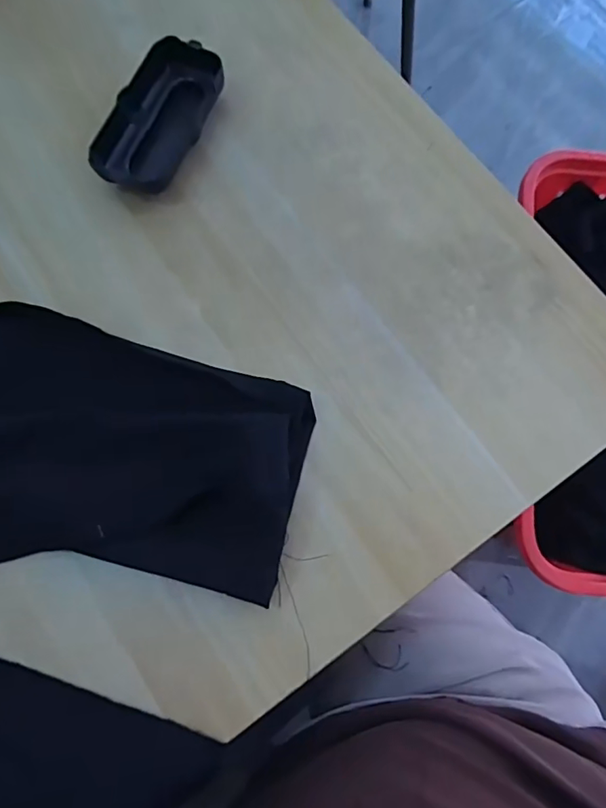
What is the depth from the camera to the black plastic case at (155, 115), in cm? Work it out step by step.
Edges: (199, 42), (120, 186)
Physical span across the line of sight ≈ 11.2 cm
Apparent span = √((199 - 120)² + (186 - 42)²) = 164 px
Focal length ≈ 510 px
Distance from the camera = focal length · physical span / apparent span = 510 · 11.2 / 164 = 34.8 cm
